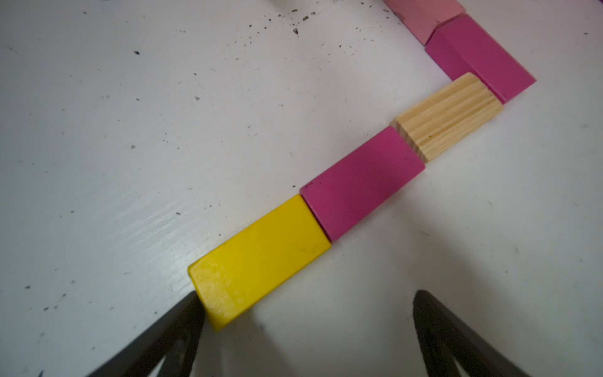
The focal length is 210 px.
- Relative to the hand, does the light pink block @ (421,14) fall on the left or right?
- Right.
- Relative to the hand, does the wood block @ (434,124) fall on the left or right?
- Right.
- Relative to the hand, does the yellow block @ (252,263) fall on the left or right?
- Left.
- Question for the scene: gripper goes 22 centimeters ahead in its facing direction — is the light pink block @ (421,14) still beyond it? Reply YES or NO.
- NO
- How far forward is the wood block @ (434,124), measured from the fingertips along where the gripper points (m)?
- 0.058 meters.
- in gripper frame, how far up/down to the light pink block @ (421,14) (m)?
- Up: 0.121 meters.
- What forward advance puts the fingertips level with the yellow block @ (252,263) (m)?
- About 0.007 meters.
